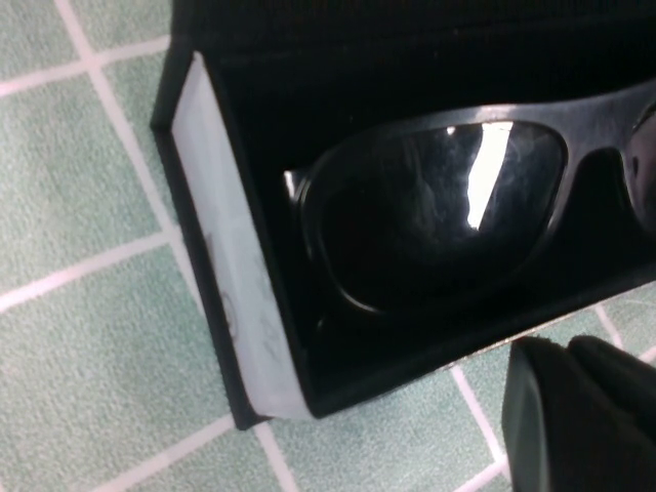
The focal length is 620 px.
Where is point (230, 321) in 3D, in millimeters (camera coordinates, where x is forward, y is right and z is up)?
(125, -19, -13)

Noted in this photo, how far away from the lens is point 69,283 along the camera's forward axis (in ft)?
0.400

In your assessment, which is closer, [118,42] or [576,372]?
[576,372]

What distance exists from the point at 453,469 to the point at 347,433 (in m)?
0.027

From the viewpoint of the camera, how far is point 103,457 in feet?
0.383

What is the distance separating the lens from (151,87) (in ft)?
0.451

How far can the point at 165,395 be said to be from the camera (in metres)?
0.123

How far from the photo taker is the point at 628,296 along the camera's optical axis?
17.2cm

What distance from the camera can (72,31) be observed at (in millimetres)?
134

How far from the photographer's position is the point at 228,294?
0.395 feet

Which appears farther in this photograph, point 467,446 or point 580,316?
point 580,316

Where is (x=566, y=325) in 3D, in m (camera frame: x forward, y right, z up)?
(0.162, 0.063, -0.018)

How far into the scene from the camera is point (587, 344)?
0.108 meters

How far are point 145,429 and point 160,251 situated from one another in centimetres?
3.6

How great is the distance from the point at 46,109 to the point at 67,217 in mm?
24

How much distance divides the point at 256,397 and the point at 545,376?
0.054 metres

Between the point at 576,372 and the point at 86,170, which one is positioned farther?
the point at 86,170

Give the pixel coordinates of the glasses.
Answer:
[450, 195]
